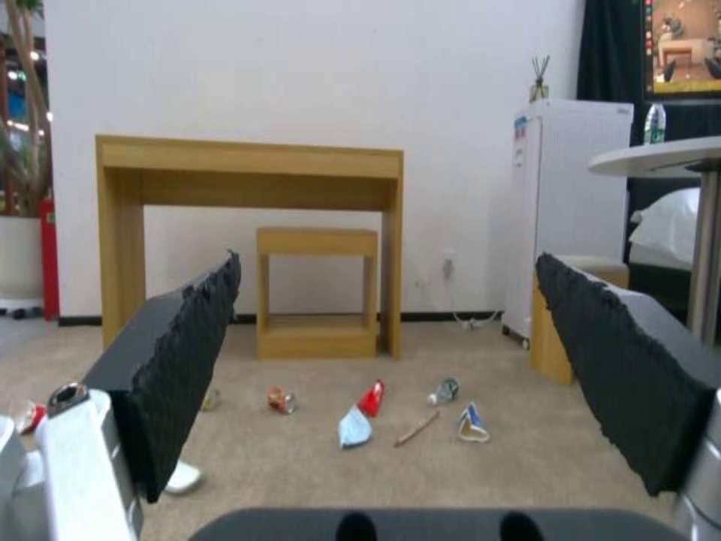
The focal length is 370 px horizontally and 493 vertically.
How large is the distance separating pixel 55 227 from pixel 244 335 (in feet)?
4.25

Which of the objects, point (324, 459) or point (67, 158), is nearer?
point (324, 459)

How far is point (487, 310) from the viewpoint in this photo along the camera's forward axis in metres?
2.54

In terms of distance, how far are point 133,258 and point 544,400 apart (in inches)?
77.86

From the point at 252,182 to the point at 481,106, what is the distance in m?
1.57

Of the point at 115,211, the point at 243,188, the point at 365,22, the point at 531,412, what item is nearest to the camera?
the point at 531,412

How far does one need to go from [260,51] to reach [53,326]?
173.9 cm

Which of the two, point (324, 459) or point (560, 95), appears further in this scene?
point (560, 95)

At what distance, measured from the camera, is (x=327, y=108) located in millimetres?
2294

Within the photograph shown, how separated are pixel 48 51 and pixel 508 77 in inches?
110.29

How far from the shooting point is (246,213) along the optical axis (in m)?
2.27

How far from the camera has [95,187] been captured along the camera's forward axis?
6.916ft

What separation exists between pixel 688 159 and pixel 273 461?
4.958ft

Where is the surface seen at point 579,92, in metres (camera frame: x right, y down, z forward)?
(1.548, -0.946, 2.548)

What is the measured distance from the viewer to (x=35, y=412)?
3.704 feet

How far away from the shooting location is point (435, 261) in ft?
8.13

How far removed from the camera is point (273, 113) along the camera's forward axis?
224.6cm

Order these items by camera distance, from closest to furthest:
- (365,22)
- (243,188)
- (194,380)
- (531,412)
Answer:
(194,380)
(531,412)
(243,188)
(365,22)

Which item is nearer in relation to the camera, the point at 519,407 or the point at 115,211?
the point at 519,407

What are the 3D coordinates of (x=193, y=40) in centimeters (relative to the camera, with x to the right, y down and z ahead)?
(-100.3, -102.7, 214.4)

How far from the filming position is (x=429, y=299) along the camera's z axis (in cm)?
249.0

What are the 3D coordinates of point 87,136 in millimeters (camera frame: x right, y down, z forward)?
(-1596, -582, 2090)

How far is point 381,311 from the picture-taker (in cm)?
199.6
